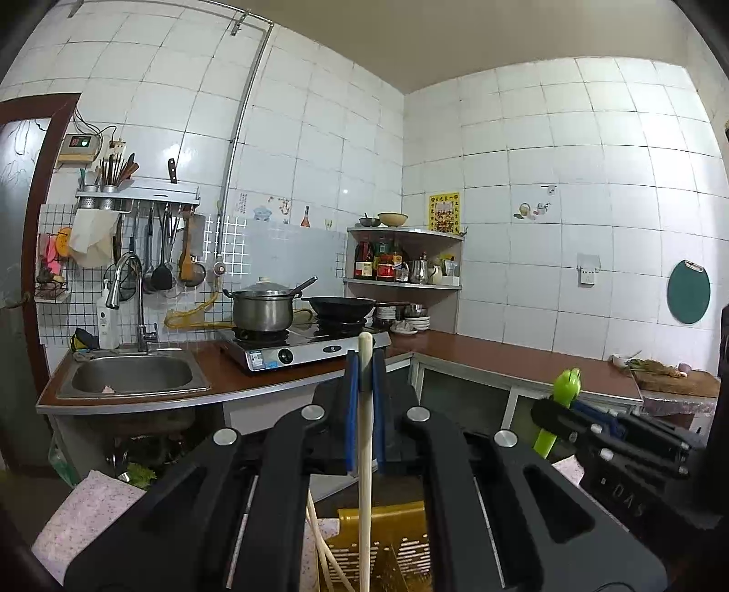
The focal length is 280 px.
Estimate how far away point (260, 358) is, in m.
0.86
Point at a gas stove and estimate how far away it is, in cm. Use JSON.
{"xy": [310, 342], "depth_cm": 103.8}
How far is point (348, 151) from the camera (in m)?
1.71
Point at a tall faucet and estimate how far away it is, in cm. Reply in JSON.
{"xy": [135, 262], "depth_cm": 79.6}
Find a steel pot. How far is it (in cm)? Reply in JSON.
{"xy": [264, 305], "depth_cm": 98.3}
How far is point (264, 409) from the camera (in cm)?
85.6
